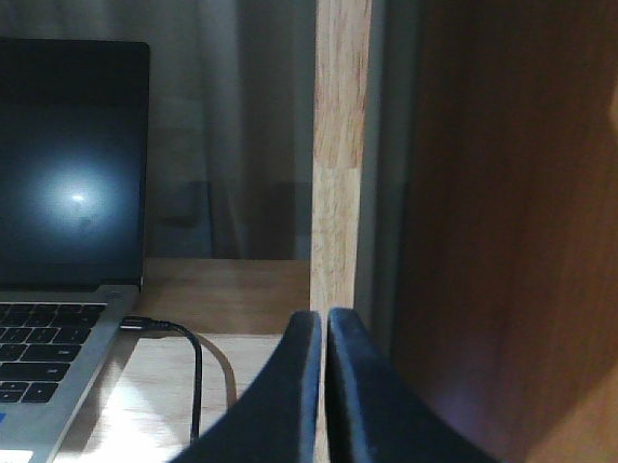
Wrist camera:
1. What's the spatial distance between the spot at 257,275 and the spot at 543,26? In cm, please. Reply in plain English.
The segment joining the spot at 257,275 and the spot at 543,26 has a length of 32.6 cm.
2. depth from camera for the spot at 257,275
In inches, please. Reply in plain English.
The spot at 257,275 appears at a camera distance of 20.8 in.
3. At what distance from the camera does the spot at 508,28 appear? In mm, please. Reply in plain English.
The distance from the camera to the spot at 508,28 is 436 mm.
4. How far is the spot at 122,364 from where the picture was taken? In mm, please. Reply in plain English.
Looking through the camera, the spot at 122,364 is about 385 mm away.
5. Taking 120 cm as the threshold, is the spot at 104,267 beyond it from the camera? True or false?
False
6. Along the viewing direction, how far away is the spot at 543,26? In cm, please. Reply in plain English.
Looking through the camera, the spot at 543,26 is about 37.7 cm away.
